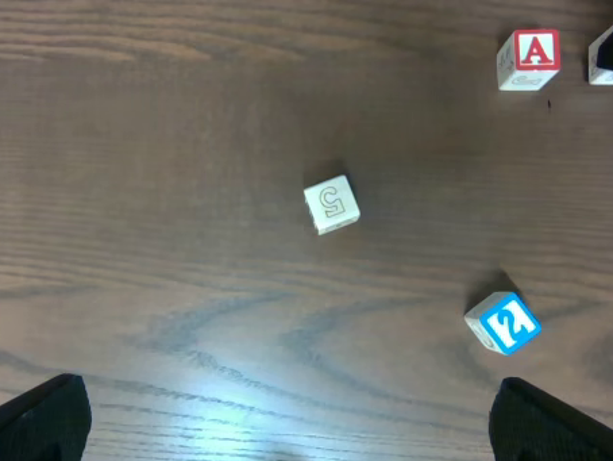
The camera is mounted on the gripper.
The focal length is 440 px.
Answer down or up: on screen, which way is the block located at (502, 322) from the cube located at (331, 202)? down
Is the block located at (502, 322) over 8.8 centimeters wide? Yes or no? no
To end up at the cube located at (331, 202), should the block located at (502, 322) be nudged left or right? left
is the cube located at (331, 202) less than 5.4 centimeters across
Yes or no? yes
